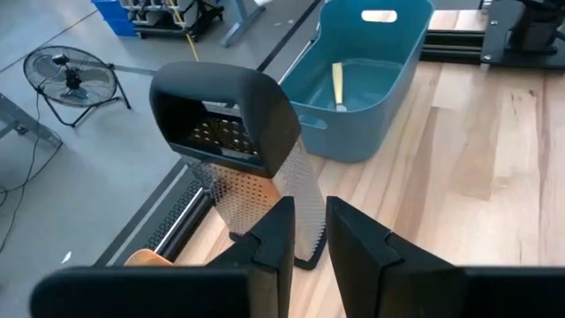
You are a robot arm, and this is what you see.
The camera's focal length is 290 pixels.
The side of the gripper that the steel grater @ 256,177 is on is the left.
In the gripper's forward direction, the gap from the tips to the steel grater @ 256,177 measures eleven centimetres.
